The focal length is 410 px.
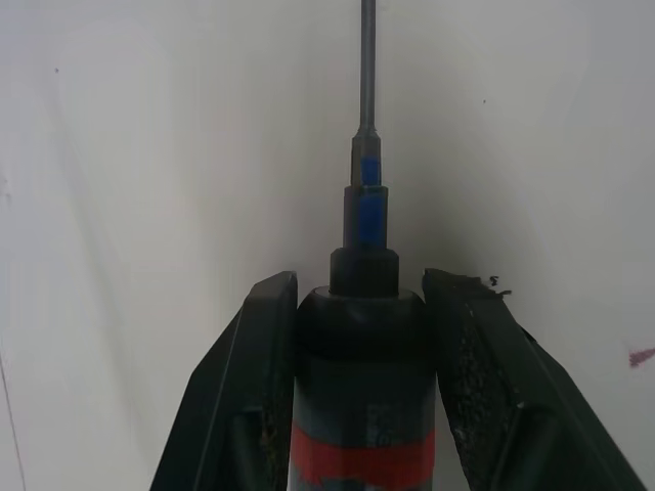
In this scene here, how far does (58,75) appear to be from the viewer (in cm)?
15.7

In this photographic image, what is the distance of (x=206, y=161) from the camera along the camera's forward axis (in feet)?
0.423

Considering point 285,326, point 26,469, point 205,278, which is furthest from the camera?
point 26,469

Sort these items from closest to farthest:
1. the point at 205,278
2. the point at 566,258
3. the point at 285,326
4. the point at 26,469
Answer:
the point at 285,326, the point at 566,258, the point at 205,278, the point at 26,469

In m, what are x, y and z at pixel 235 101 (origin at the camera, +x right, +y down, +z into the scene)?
(-0.028, -0.045, 0.123)

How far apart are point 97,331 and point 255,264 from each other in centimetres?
8.1

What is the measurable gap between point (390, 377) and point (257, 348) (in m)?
0.028

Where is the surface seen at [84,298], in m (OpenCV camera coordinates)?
(-0.096, 0.020, 0.158)

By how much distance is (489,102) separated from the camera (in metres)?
0.100

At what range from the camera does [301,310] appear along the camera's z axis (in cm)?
9.3

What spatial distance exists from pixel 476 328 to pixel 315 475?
1.74 inches

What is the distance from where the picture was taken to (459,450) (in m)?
0.077

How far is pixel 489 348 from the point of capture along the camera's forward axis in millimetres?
65

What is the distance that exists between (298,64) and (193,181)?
50 millimetres

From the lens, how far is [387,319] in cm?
8.4

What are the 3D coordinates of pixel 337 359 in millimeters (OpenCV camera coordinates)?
(2, 23, 81)

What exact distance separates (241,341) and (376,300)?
3.1 cm

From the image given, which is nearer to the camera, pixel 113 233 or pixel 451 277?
pixel 451 277

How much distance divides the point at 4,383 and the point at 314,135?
18.4 centimetres

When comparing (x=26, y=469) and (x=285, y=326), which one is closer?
(x=285, y=326)

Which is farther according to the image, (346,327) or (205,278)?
(205,278)

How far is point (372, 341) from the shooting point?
0.081 m

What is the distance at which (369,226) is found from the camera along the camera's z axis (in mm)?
95
